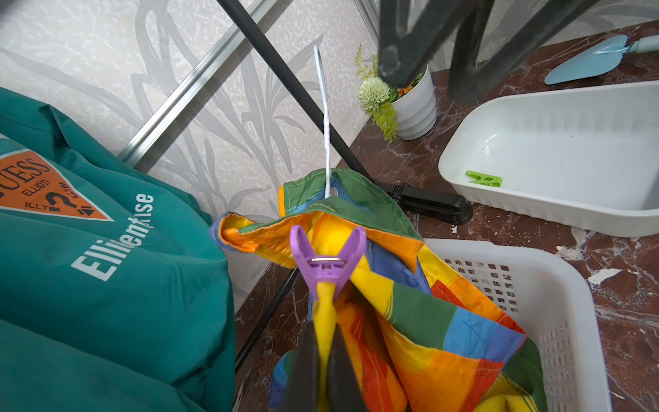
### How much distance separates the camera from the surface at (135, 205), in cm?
31.6 centimeters

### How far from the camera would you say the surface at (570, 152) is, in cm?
32.5 centimeters

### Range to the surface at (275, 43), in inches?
22.4 inches

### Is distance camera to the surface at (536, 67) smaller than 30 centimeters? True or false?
false

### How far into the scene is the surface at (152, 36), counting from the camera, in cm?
44.6 centimeters

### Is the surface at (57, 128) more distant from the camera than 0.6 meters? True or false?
false

